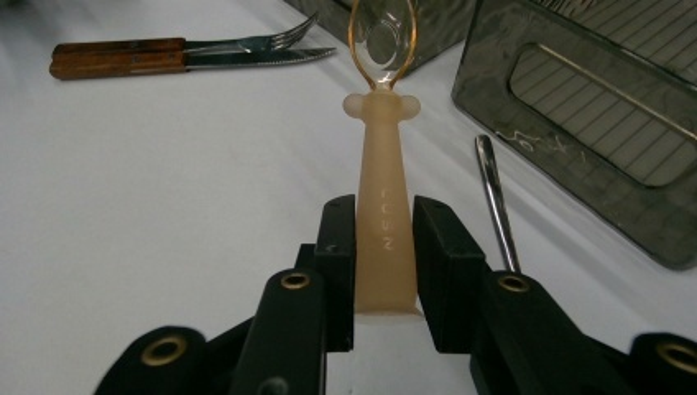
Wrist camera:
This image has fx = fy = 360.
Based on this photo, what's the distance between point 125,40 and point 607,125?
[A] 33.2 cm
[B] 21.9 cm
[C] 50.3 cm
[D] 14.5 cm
A
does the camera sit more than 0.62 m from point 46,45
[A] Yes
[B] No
B
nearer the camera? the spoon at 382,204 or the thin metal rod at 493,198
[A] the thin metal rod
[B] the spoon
B
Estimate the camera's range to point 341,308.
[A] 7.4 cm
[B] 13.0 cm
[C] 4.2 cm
A
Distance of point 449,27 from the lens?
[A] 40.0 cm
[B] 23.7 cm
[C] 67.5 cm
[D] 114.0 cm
B
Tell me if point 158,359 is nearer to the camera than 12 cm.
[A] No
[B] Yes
B
